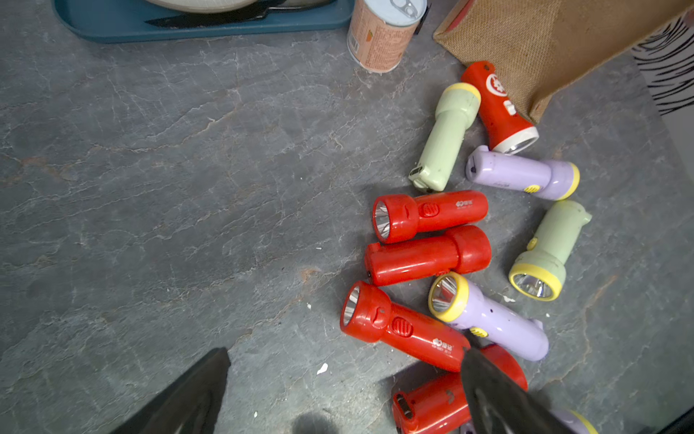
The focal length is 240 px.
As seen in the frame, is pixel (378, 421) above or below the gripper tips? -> below
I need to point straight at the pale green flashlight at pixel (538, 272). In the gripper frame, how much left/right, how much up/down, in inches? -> right: 7.9 inches; down: 2.7 inches
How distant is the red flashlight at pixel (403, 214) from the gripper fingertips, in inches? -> around 6.0 inches
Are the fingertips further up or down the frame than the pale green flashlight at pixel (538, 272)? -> down
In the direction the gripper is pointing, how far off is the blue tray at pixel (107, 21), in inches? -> around 9.3 inches
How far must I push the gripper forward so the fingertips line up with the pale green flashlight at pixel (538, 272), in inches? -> around 5.4 inches
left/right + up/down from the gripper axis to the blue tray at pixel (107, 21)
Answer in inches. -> left: 9.3 inches; up: 5.7 inches
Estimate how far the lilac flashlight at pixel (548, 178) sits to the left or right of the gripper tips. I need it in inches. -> right: 9.3 inches
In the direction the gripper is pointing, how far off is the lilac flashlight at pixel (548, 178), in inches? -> around 8.2 inches
